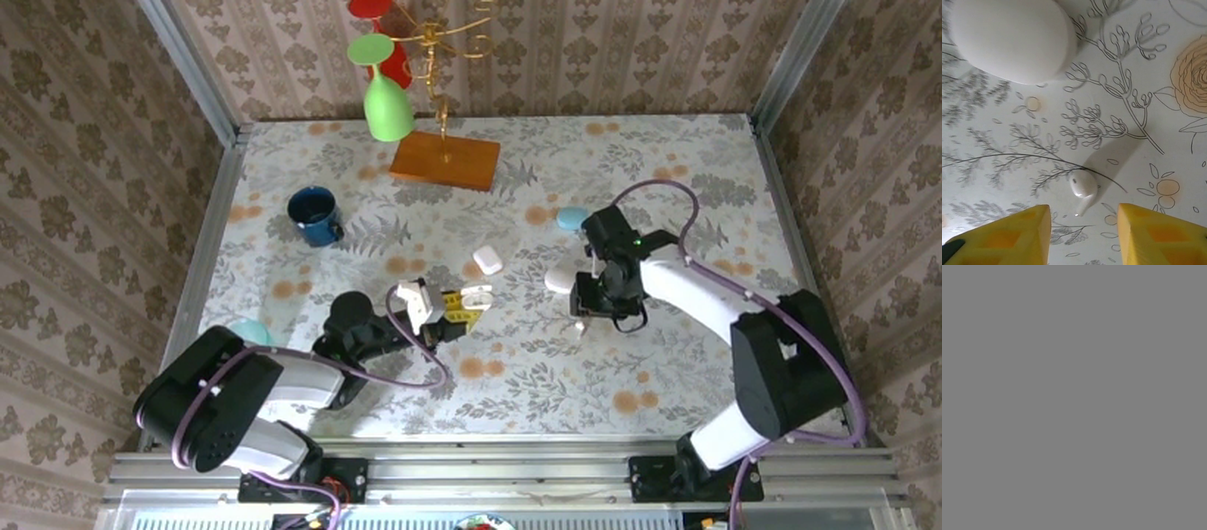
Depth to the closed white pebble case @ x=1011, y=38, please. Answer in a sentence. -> Seen from the camera, the closed white pebble case @ x=1011, y=38 lies at a depth of 0.095 m.
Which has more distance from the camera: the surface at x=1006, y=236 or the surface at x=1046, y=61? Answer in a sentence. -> Of the pair the surface at x=1046, y=61 and the surface at x=1006, y=236, the one farther out is the surface at x=1046, y=61.
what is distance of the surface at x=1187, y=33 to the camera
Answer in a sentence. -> The estimated depth of the surface at x=1187, y=33 from the camera is 0.101 m.
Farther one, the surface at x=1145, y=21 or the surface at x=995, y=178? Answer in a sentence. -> Looking at the surface at x=1145, y=21 and the surface at x=995, y=178, the one further back is the surface at x=995, y=178.
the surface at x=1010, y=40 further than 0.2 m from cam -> No
